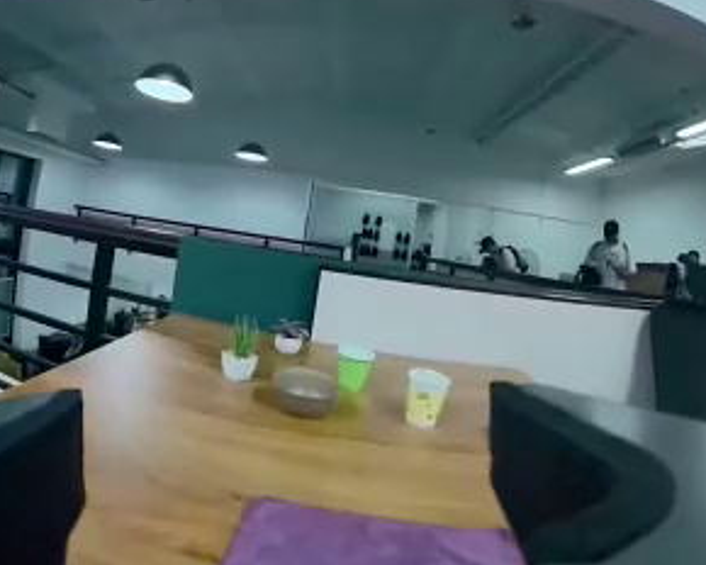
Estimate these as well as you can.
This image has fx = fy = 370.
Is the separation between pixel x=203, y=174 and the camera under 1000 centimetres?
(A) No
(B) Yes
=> B
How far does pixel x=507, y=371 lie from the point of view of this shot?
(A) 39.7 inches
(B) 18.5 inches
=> A
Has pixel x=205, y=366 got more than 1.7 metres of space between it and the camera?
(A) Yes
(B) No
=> B
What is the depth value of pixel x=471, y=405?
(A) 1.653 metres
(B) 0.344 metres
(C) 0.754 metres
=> C
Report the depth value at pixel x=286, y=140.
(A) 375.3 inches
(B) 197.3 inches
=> B
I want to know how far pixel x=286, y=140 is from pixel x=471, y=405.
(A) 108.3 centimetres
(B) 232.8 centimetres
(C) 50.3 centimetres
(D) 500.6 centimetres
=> D
